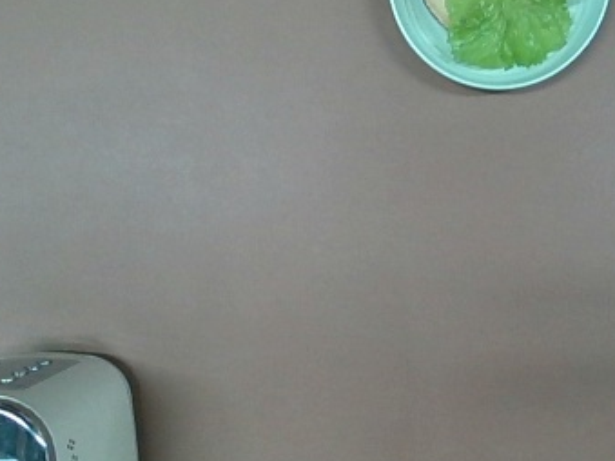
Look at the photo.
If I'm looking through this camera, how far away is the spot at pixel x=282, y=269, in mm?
The depth is 674 mm.
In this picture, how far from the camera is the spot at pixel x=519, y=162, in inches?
The depth is 25.4 in.
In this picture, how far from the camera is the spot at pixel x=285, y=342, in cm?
About 67.5 cm.
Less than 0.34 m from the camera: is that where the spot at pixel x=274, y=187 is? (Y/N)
N
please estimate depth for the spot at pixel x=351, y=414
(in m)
About 0.670 m from the camera.
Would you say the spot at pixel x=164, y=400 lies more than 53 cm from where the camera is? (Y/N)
Y
